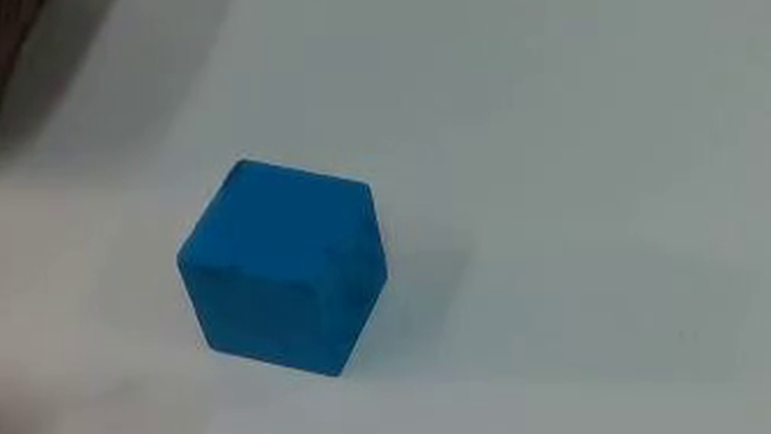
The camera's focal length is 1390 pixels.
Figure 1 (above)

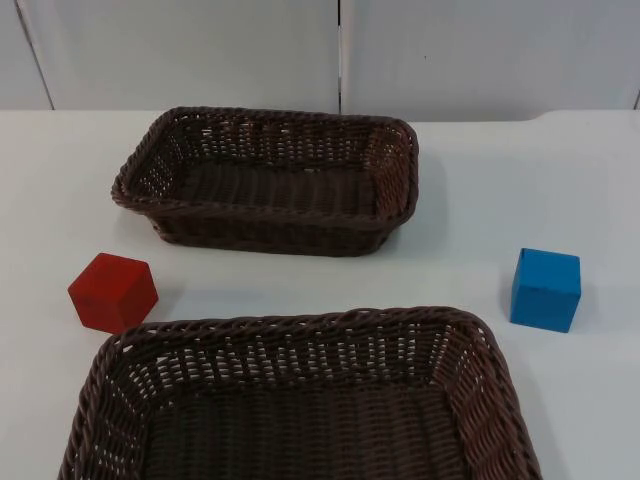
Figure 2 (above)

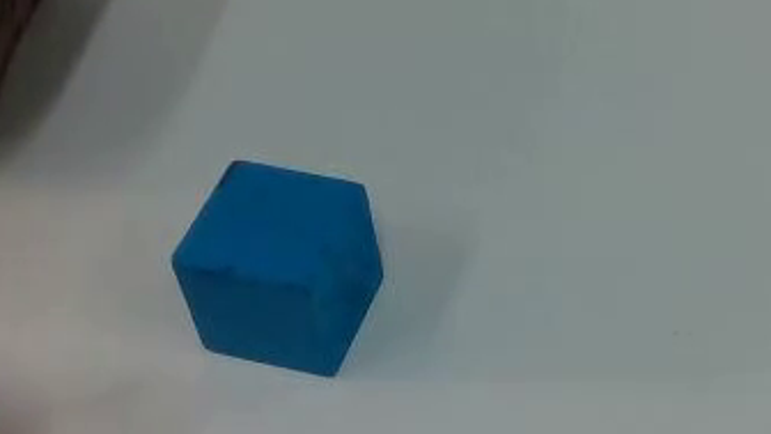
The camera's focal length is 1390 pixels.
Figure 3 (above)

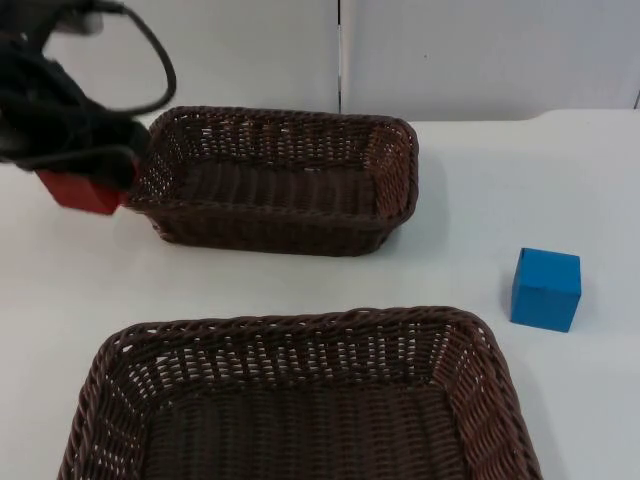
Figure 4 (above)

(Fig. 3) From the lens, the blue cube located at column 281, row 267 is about 45 centimetres away.
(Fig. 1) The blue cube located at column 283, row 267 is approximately 7 centimetres in width.
